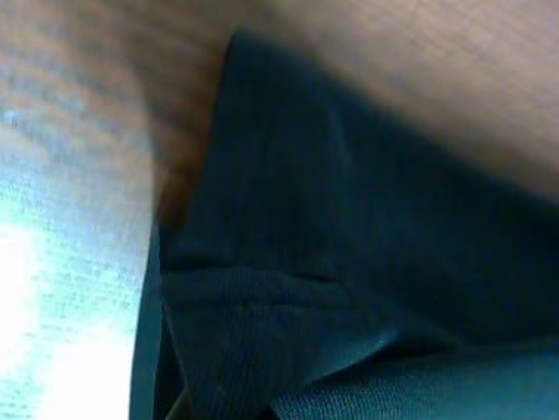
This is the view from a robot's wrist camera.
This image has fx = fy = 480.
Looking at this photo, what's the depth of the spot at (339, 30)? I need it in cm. Around 21.6 cm.
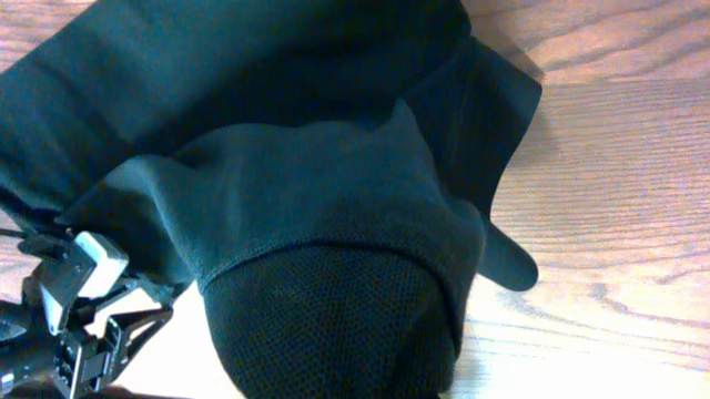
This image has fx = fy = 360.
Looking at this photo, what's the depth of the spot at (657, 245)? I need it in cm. Around 31.4 cm.
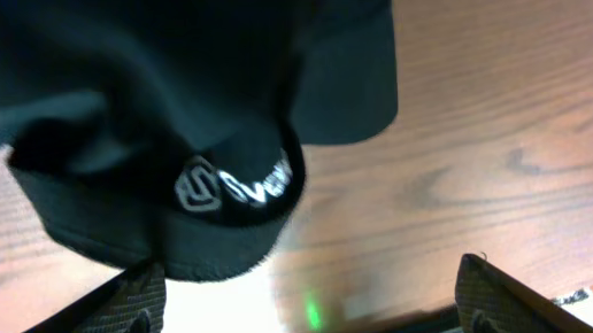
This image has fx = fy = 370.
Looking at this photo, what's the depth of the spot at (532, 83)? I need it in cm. Around 21.8 cm.
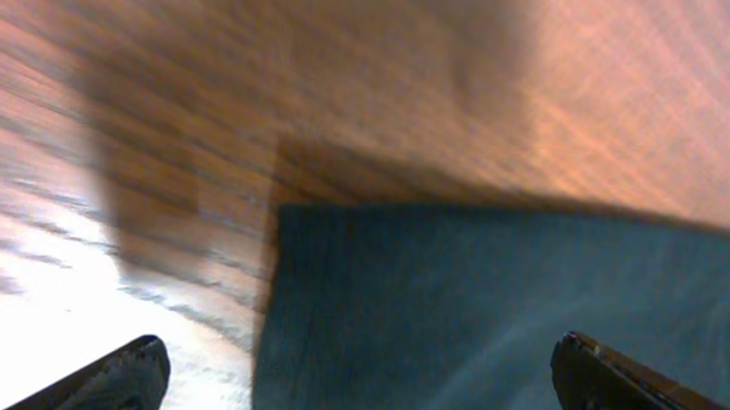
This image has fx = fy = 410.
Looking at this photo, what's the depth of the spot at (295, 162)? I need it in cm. Around 13.5 cm.
